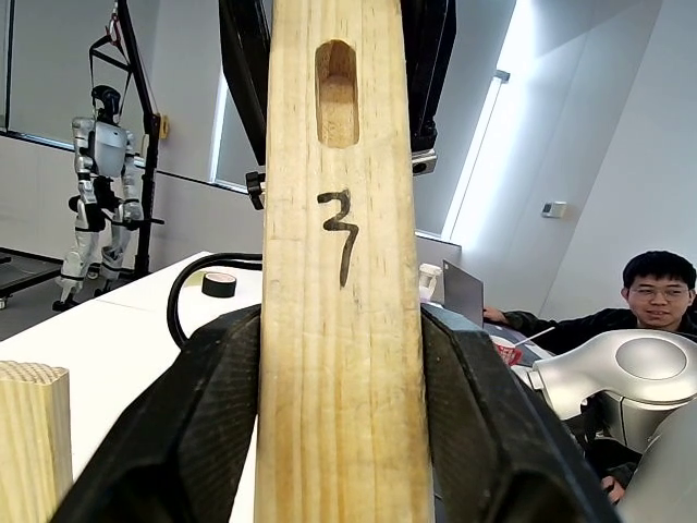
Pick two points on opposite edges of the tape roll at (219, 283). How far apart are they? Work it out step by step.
True size ≈ 8.9 cm
Edge pixels: (202, 285), (235, 285)
Size in the image = 235 - 202 = 33 px
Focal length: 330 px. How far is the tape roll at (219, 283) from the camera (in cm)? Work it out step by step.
Depth = focal length * true size / size in the image = 330 * 8.9 / 33 = 89.0 cm
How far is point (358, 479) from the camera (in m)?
0.07
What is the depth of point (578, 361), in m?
0.28
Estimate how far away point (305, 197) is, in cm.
8.8
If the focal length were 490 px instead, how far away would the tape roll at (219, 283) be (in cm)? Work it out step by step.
Depth = focal length * true size / size in the image = 490 * 8.9 / 33 = 132.2 cm
